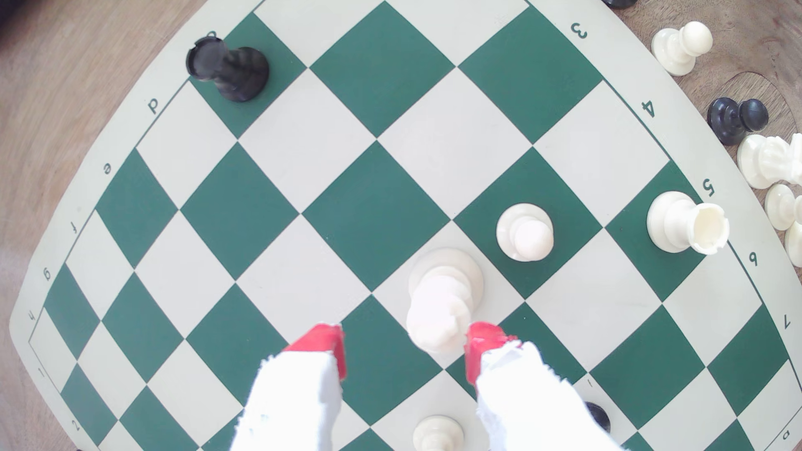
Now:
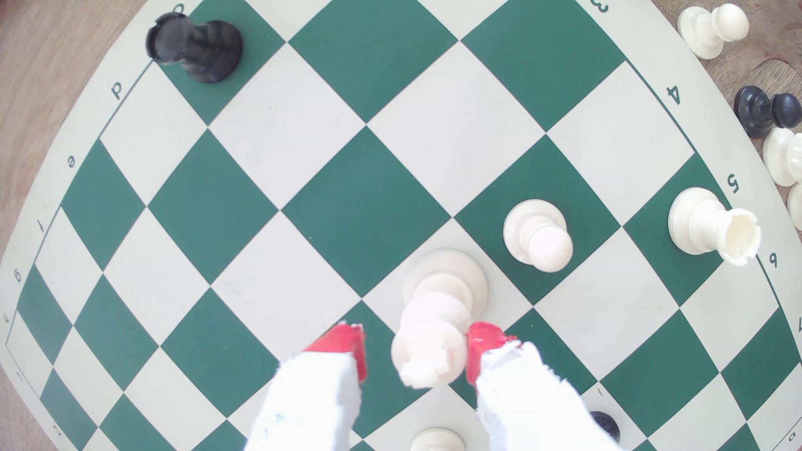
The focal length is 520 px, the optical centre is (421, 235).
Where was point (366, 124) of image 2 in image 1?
[376, 139]
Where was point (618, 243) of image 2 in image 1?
[601, 243]
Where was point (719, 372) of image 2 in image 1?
[706, 367]
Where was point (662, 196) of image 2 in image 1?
[641, 200]
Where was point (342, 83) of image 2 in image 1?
[356, 103]
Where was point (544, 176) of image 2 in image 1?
[532, 182]
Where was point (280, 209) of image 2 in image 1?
[300, 213]
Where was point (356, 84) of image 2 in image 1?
[368, 104]
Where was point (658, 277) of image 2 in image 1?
[640, 274]
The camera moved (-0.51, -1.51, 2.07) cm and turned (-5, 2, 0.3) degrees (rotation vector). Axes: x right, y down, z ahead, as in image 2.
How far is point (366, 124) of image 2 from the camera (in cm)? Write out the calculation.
Match in image 1: (376, 139)
Lens distortion: small
With the camera's turn undone = (376, 139) rotated by (5, -2, -0.3) degrees = (356, 91)
Disparity in y = 91 - 124 = -33 px
Pixels from centre = 91 - 235 = -144 px
Depth = (focal length × move down - pixels from centre × move ahead) / disparity = (520 × (-1.51) - (-144) × 2.07) / (-33) = (-785.2 - (-298.08)) / (-33) = -487.12 / (-33) = 14.8 cm
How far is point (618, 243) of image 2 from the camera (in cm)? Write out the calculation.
Match in image 1: (601, 243)
Lens distortion: too large to triangulate
Estimated depth ≈ 15.2 cm
